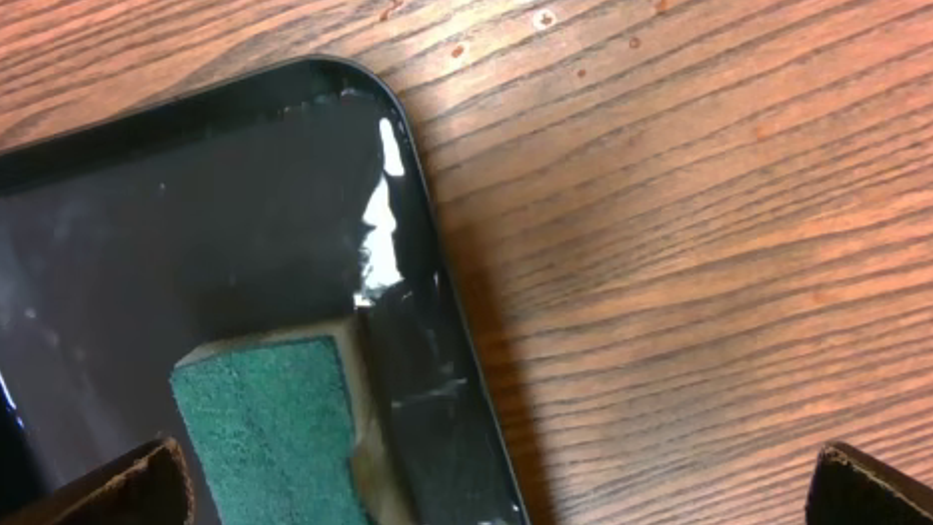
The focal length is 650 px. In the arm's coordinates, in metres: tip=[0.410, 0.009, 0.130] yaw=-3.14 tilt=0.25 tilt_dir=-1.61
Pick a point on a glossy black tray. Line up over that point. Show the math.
Glossy black tray: at (218, 218)
Where the gripper would land: (493, 269)
Offset right in the image ≈ -0.095 m
Offset up in the image ≈ 0.018 m
Image right, in the arm's axes = (cos(yaw), sin(yaw)) = (cos(-3.14), sin(-3.14)) = (-1.000, -0.002)
Image up, in the arm's axes = (-sin(yaw), cos(yaw)) = (0.002, -1.000)
Move = offset right × image right + offset up × image up = -0.095 × (-1.000, -0.002) + 0.018 × (0.002, -1.000) = (0.095, -0.018) m
Goal = tip + move = (0.410, 0.009) + (0.095, -0.018) = (0.505, -0.009) m
Distance to move = √(0.095² + (-0.018)²) = 0.097 m
Lined up before the move (within 0.02 m)? 0.097 ≥ 0.02, so no
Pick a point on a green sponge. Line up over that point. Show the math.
Green sponge: at (258, 388)
Where the gripper would land: (493, 269)
Offset right in the image ≈ -0.074 m
Offset up in the image ≈ -0.032 m
Image right, in the arm's axes = (cos(yaw), sin(yaw)) = (cos(-3.14), sin(-3.14)) = (-1.000, -0.002)
Image up, in the arm's axes = (-sin(yaw), cos(yaw)) = (0.002, -1.000)
Move = offset right × image right + offset up × image up = -0.074 × (-1.000, -0.002) + (-0.032) × (0.002, -1.000) = (0.074, 0.032) m
Goal = tip + move = (0.410, 0.009) + (0.074, 0.032) = (0.484, 0.041) m
Distance to move = √(0.074² + 0.032²) = 0.081 m
Lined up before the move (within 0.02 m)? 0.081 ≥ 0.02, so no
